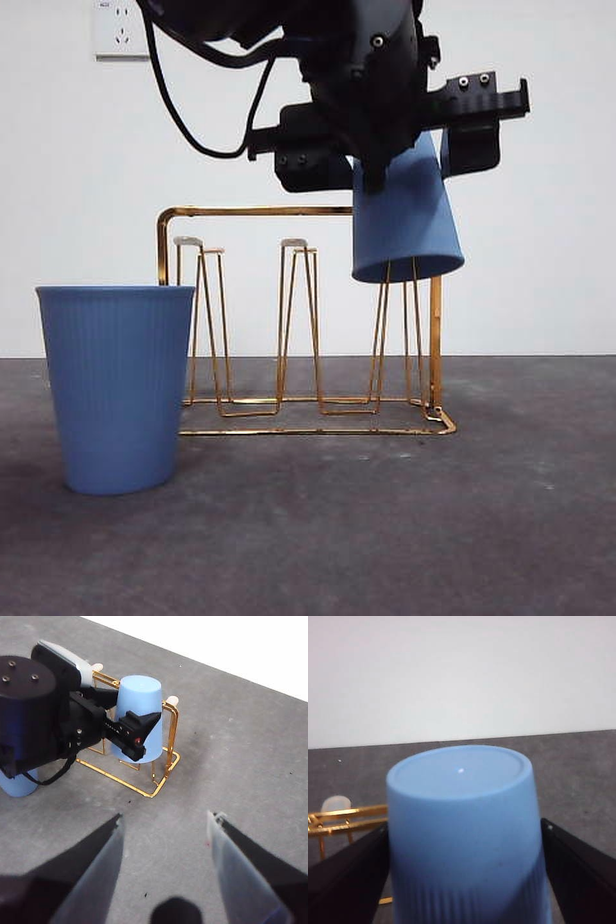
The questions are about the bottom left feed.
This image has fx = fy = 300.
estimated depth of the rack near (171, 740) (cm)	51.3
